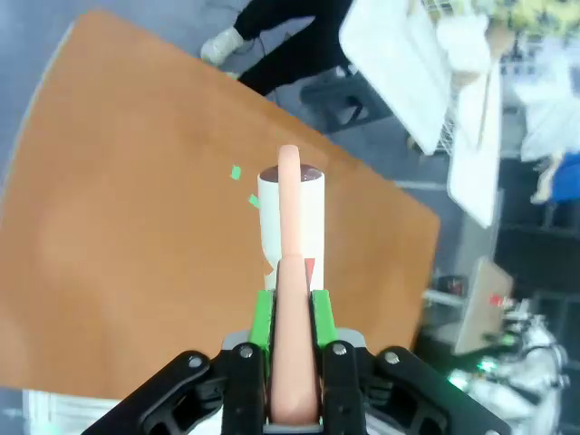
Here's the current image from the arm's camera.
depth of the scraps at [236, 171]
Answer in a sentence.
Looking through the camera, the scraps at [236, 171] is about 56.6 centimetres away.
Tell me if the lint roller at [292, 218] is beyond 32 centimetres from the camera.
no
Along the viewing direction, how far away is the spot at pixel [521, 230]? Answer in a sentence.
Seen from the camera, the spot at pixel [521, 230] lies at a depth of 393.5 centimetres.
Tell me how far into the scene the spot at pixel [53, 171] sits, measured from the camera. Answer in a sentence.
The spot at pixel [53, 171] lies at roughly 37.2 centimetres from the camera.
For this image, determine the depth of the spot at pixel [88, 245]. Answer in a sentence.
The spot at pixel [88, 245] is at a depth of 41.5 centimetres.
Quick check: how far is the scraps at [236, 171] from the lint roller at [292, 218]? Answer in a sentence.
The actual distance between the scraps at [236, 171] and the lint roller at [292, 218] is close to 43.1 centimetres.
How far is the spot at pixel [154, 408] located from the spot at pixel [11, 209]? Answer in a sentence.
The distance of the spot at pixel [154, 408] from the spot at pixel [11, 209] is about 43.1 centimetres.
